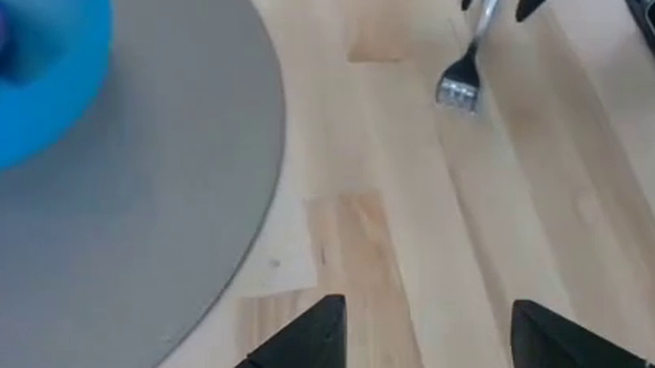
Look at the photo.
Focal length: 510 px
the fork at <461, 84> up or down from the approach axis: Up
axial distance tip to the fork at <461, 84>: 0.208 metres
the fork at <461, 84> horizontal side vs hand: Right
